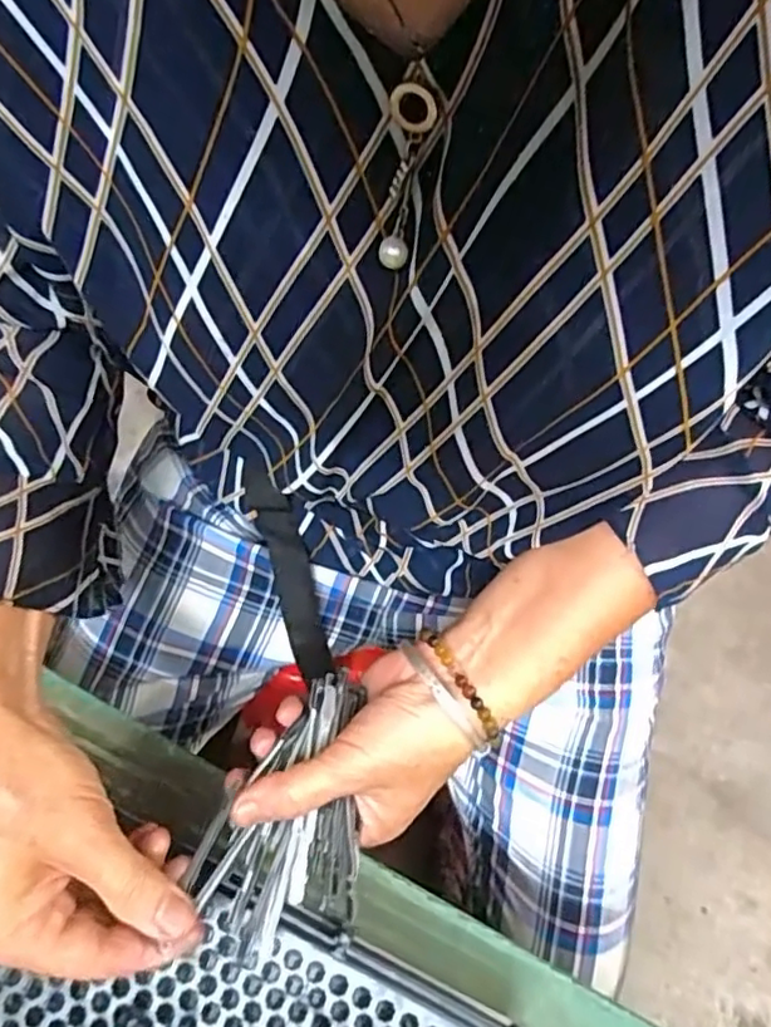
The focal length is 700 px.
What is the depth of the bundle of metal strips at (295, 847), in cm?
32.2
